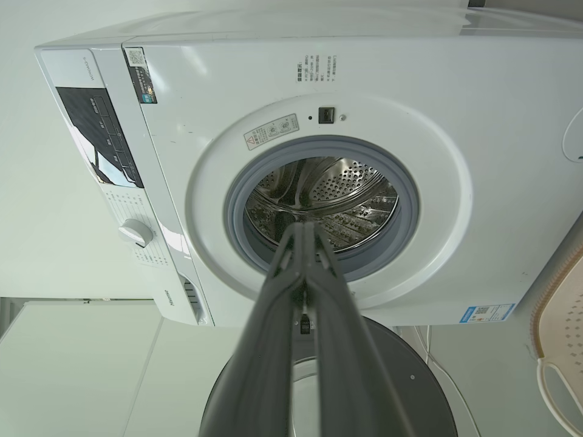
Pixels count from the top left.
range to the white washer @ (460, 199):
49 centimetres
depth reading for the black door @ (418, 388):
56 centimetres
the spot at pixel (330, 198) z-depth:
89 centimetres
the spot at pixel (100, 116) z distance from camera:
40 centimetres
farther object (the spot at pixel (396, 243) | the spot at pixel (127, 96)):
the spot at pixel (396, 243)
range to the spot at pixel (172, 333):
133 centimetres
est. distance the white washer @ (460, 199) to the black door @ (418, 388):
36 centimetres
the spot at pixel (63, 237)/the spot at pixel (162, 396) closer to camera:
the spot at pixel (162, 396)
